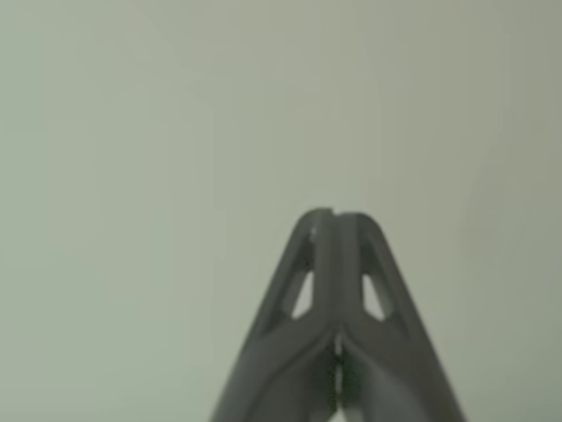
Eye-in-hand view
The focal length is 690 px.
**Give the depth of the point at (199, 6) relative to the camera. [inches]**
24.7 inches

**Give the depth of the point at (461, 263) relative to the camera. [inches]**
31.0 inches

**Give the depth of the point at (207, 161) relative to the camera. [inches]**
27.9 inches

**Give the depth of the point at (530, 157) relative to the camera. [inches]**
28.3 inches

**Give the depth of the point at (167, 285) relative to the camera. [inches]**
31.0 inches

